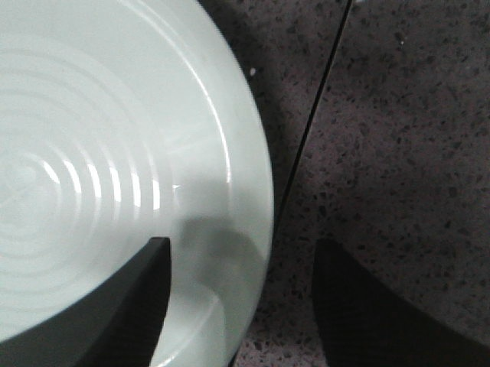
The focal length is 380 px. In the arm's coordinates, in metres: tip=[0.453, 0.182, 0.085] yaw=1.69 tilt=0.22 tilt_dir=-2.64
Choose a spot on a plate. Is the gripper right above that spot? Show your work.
Plate: pixel (133, 141)
Going straight down, the gripper lands at: (244, 261)
Offset right in the picture ≈ -0.042 m
Offset up in the picture ≈ 0.036 m
Picture right, in the arm's axes = (cos(yaw), sin(yaw)) = (cos(1.69), sin(1.69)) = (-0.119, 0.993)
Picture up, in the arm's axes = (-sin(yaw), cos(yaw)) = (-0.993, -0.119)
Move = offset right × picture right + offset up × picture up = -0.042 × (-0.119, 0.993) + 0.036 × (-0.993, -0.119) = (-0.031, -0.046) m
Goal = tip + move = (0.453, 0.182) + (-0.031, -0.046) = (0.422, 0.136) m
Distance to move = √((-0.031)² + (-0.046)²) = 0.055 m
Lined up (within 0.02 m)? 0.055 ≥ 0.02, so no
